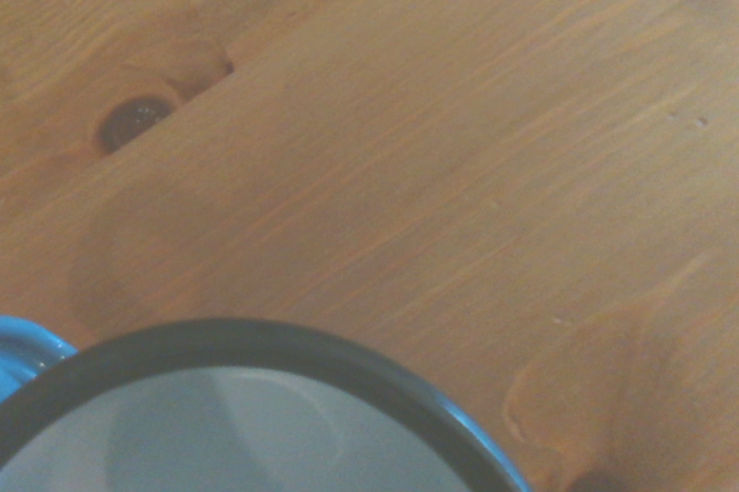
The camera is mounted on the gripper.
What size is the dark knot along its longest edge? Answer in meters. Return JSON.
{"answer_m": 0.016}
